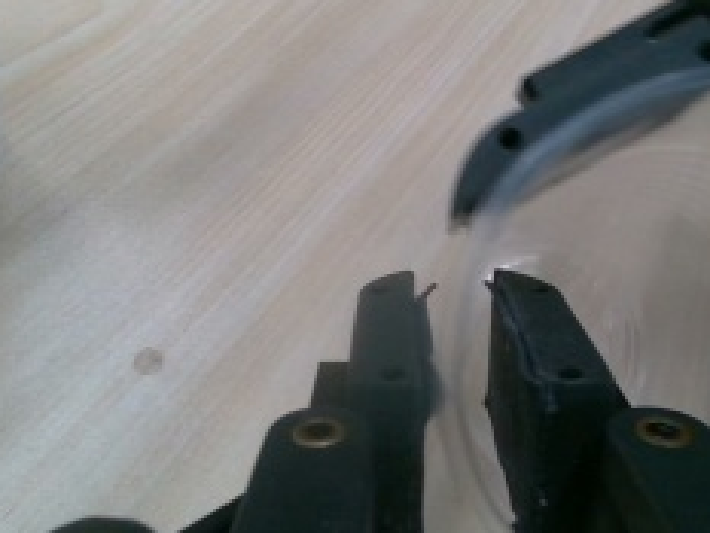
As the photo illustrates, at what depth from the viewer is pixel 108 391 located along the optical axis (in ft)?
0.484

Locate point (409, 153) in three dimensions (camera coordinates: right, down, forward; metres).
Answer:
(0.018, -0.037, 0.221)

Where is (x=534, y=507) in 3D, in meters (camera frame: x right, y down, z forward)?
(0.021, 0.028, 0.076)

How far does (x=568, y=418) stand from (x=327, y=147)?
150 millimetres

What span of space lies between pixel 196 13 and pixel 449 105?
0.091m

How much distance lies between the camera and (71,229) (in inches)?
6.43

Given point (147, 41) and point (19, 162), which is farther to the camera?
point (147, 41)

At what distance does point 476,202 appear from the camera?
0.084 metres

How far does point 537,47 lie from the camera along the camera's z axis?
283mm

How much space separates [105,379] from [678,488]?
124 millimetres

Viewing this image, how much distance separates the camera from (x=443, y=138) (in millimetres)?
231

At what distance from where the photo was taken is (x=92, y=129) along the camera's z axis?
18.0 cm

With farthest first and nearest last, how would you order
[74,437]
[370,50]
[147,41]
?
[370,50]
[147,41]
[74,437]

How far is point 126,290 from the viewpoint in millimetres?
161

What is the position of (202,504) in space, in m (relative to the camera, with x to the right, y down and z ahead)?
(-0.033, 0.051, 0.143)

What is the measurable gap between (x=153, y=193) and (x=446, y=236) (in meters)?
0.087

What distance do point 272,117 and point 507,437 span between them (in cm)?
14.6

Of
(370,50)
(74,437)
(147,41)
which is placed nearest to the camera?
(74,437)

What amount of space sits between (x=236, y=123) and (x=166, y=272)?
5.6 cm

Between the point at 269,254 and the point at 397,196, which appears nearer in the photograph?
the point at 269,254

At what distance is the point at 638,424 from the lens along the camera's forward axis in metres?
0.068

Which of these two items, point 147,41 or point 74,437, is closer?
point 74,437

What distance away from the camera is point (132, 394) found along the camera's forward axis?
0.489 feet
